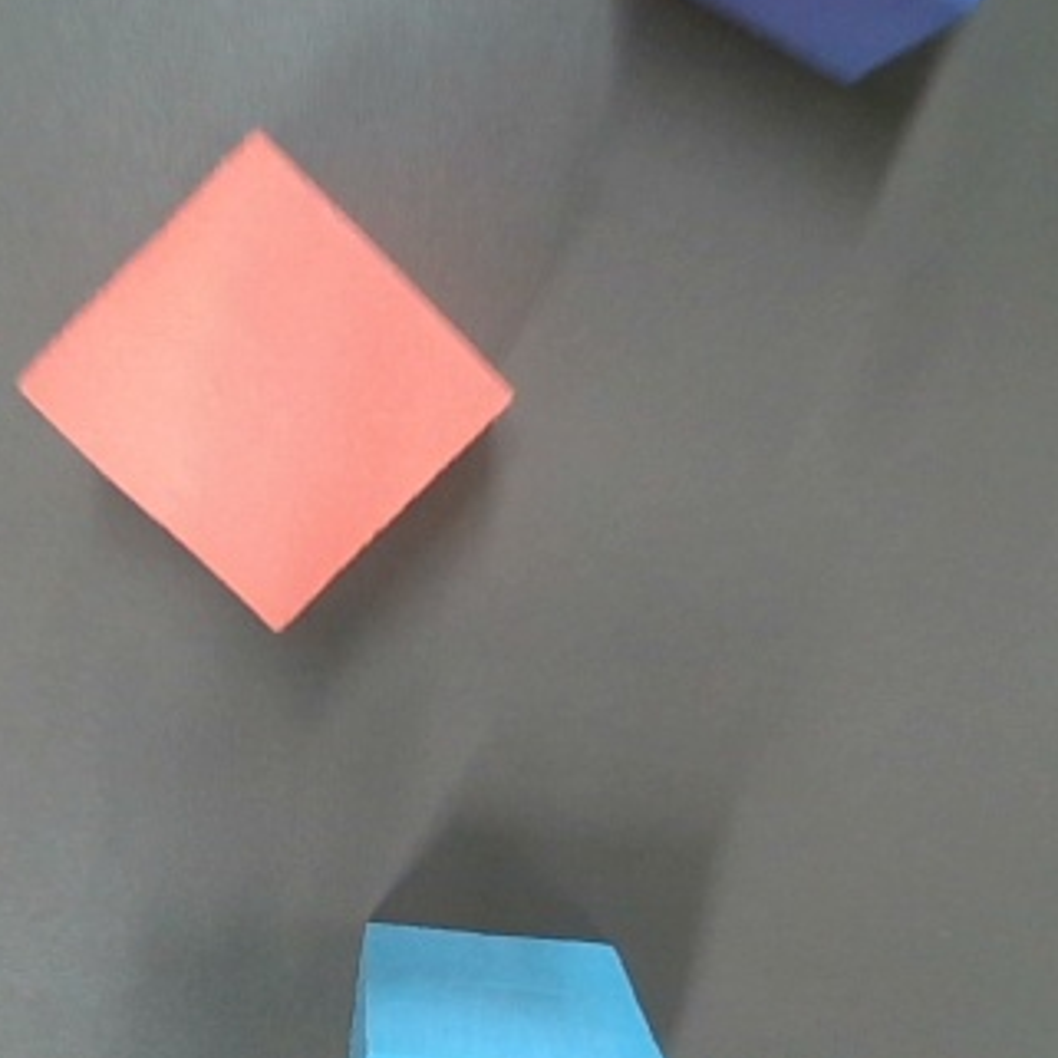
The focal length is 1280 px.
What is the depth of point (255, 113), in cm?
26.0
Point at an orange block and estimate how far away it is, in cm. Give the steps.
Position in the image: (265, 383)
Edge pixels: (137, 257), (393, 513)
Span in pixels = sqrt((393 - 137)**2 + (513 - 257)**2) = 362 px
True span ~ 5.9 cm
Depth = focal length * true span / span in pixels = 1280 * 5.9 / 362 = 20.9 cm
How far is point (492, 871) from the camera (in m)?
0.299
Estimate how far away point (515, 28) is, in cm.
26.0
